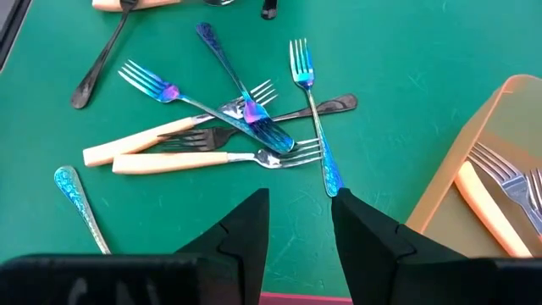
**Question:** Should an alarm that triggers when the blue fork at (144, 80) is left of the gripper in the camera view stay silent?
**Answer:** no

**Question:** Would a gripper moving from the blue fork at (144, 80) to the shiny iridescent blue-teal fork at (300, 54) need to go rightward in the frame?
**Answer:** yes

